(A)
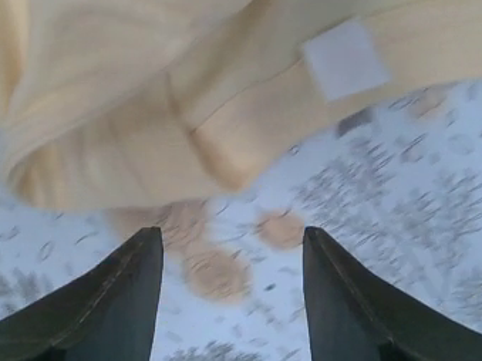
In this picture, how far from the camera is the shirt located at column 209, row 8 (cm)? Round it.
The shirt located at column 209, row 8 sits about 18 cm away.
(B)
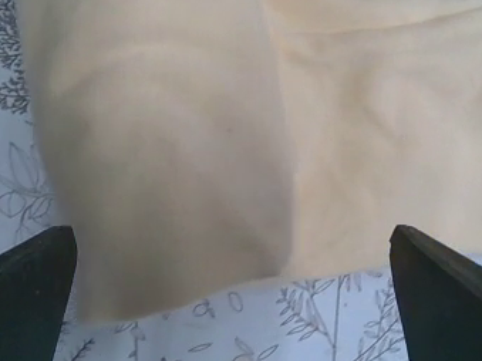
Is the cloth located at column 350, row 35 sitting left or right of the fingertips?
Right, no doubt.
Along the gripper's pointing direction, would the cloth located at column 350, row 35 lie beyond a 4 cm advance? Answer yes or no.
Yes.
